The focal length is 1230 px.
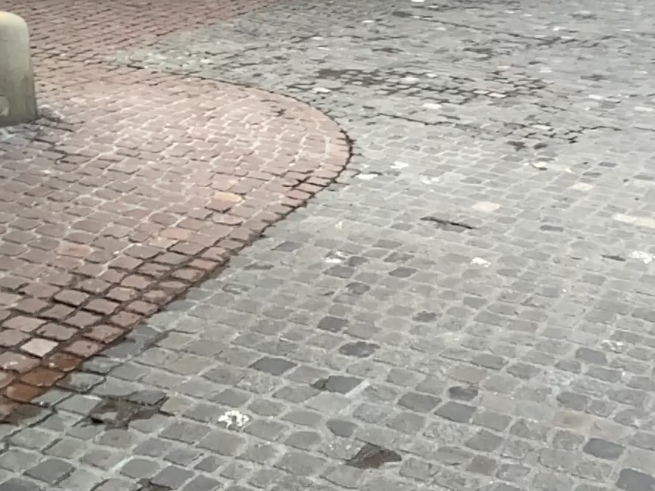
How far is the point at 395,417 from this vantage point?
318cm

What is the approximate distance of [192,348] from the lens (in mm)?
3571

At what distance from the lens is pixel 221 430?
311 centimetres

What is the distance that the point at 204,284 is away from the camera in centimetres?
404

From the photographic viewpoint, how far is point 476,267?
4240 mm

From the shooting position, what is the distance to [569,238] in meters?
4.56

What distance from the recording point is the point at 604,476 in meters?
2.93

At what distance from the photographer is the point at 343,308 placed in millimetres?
3875

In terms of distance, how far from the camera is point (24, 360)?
342 centimetres
